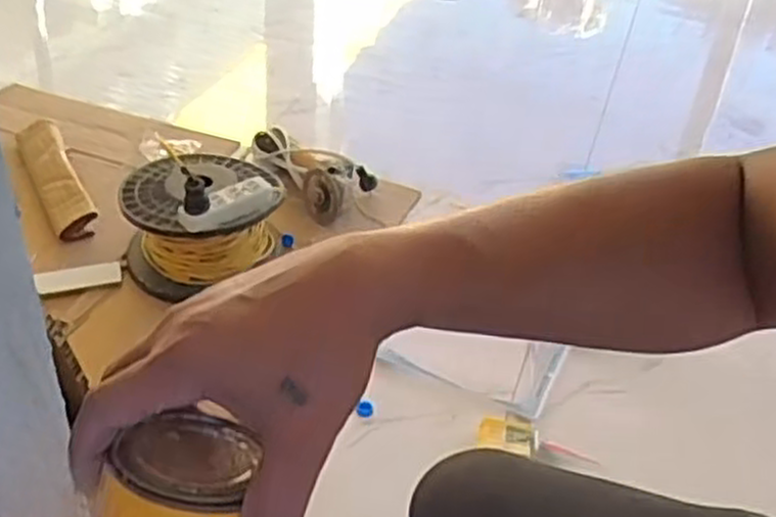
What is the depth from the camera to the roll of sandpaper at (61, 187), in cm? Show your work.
Opposite edges: (29, 125), (83, 238)
Real size across the view ≈ 22.5 cm
Apparent size = √((83 − 29)² + (238 − 125)²) = 125 px
Focal length ≈ 810 px
Distance = focal length × real size ÷ apparent size = 810 × 22.5 ÷ 125 = 145.8 cm
